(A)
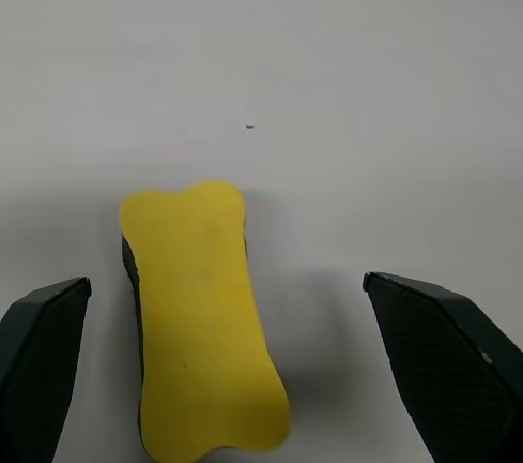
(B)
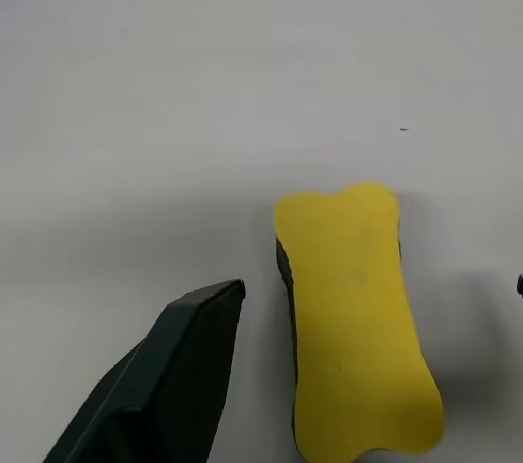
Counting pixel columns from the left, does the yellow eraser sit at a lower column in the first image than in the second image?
Yes

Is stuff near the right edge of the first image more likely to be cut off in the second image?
Yes

